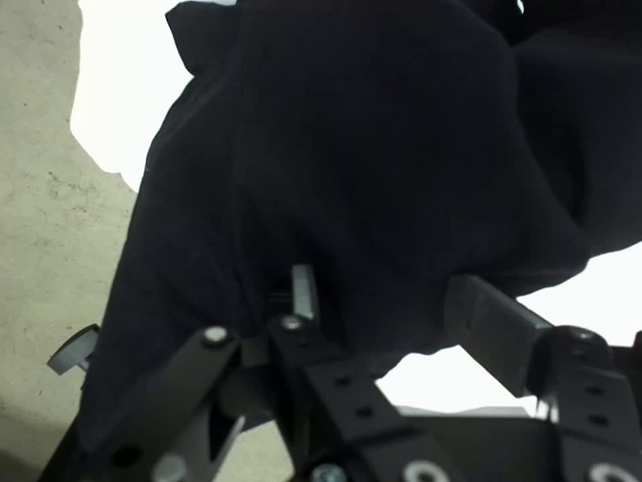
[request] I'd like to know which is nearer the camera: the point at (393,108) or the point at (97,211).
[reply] point at (393,108)
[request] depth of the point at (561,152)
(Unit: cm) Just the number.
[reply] 15.1
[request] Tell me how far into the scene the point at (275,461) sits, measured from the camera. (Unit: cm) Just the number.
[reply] 161.7
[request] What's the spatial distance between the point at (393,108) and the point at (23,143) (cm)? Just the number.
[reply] 136.7
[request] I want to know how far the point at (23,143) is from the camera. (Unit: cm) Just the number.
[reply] 123.9
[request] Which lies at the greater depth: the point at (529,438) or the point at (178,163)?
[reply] point at (178,163)
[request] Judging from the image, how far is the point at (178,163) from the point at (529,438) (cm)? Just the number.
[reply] 13.8
